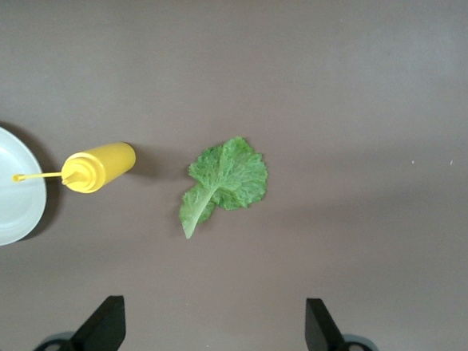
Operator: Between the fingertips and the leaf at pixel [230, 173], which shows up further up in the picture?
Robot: The leaf at pixel [230, 173]
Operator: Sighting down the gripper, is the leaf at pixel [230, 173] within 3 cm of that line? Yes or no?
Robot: No
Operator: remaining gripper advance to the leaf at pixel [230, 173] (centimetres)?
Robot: 32.7 cm
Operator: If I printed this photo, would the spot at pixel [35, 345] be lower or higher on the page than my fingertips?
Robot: Lower
